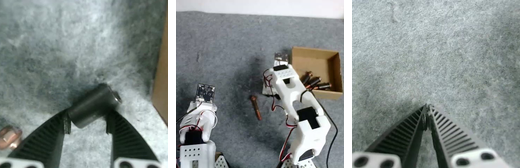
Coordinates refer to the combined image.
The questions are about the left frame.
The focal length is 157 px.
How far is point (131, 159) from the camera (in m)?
0.074
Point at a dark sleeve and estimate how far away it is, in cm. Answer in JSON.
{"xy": [93, 105], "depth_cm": 11.7}
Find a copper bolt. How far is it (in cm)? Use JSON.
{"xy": [9, 137], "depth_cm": 13.1}
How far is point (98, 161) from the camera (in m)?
0.157
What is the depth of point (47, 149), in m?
0.087
